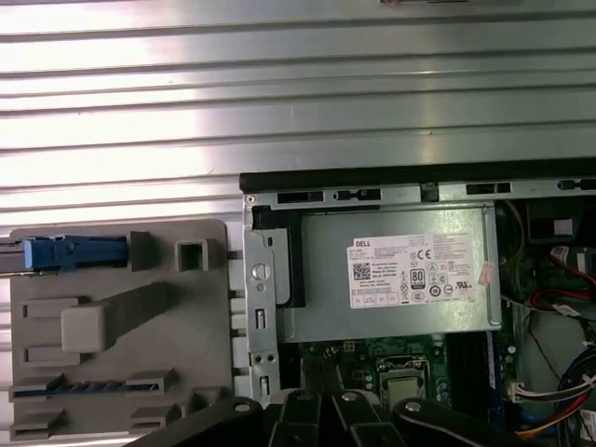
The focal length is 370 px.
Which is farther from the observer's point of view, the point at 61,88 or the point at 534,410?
the point at 61,88

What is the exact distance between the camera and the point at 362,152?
383 millimetres

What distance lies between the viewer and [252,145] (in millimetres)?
381

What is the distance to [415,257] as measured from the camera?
22.4 cm

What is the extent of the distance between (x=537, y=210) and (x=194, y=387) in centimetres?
33.1

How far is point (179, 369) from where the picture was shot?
364mm

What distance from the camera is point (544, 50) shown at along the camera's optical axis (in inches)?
15.39

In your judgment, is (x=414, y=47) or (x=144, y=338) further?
(x=414, y=47)

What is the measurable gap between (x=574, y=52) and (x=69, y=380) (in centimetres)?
62.2

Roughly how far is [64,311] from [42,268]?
1.19 inches

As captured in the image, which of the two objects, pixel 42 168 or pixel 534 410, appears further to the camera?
pixel 42 168

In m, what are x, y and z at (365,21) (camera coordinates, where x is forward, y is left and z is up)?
(0.386, -0.073, 0.218)

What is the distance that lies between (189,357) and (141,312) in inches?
3.44

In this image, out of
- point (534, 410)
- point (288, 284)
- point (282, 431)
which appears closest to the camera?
point (282, 431)

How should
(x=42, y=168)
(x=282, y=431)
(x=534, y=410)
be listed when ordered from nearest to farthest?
(x=282, y=431)
(x=534, y=410)
(x=42, y=168)

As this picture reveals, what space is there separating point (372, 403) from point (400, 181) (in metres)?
0.13

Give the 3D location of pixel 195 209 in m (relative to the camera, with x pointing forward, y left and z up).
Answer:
(0.378, 0.104, 0.019)

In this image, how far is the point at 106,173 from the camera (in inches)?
14.85

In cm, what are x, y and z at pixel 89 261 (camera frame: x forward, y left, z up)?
(27.6, 15.6, -2.4)

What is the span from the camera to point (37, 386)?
338 millimetres

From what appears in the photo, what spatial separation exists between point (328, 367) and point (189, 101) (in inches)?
12.71

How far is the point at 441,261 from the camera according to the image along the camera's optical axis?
0.22m

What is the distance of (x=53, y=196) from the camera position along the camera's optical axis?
37.6 cm
